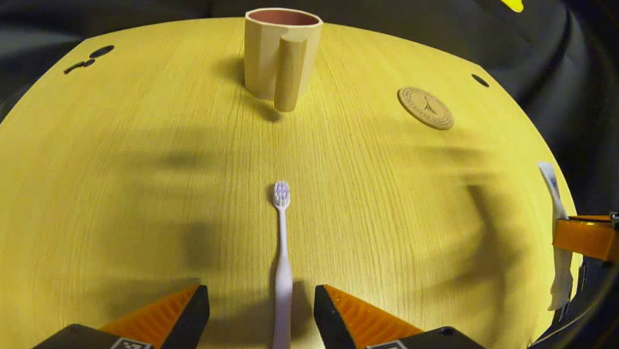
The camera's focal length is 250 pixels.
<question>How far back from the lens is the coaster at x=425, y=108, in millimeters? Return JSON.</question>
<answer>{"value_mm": 315}</answer>
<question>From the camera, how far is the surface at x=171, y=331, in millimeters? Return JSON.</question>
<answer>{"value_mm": 73}</answer>
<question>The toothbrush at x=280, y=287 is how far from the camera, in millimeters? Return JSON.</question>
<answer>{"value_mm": 145}</answer>
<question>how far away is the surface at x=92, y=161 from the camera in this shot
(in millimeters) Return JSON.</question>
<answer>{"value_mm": 166}</answer>
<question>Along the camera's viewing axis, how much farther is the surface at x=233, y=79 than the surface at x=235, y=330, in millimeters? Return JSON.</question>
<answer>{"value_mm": 143}</answer>
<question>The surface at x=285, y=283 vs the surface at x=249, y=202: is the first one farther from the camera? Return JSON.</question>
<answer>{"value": false}</answer>
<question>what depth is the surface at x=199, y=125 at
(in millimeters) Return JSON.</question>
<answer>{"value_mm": 216}</answer>
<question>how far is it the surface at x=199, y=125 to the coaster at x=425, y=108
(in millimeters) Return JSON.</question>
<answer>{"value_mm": 295}</answer>
